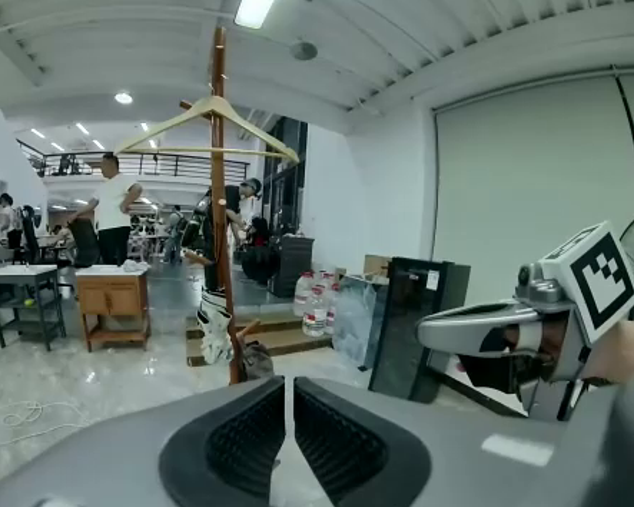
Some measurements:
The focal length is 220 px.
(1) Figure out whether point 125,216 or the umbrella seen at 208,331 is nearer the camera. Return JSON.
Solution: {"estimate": "umbrella seen at 208,331"}
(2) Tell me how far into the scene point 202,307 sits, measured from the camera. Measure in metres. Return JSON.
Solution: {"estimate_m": 0.45}
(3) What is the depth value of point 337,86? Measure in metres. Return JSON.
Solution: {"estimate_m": 2.20}
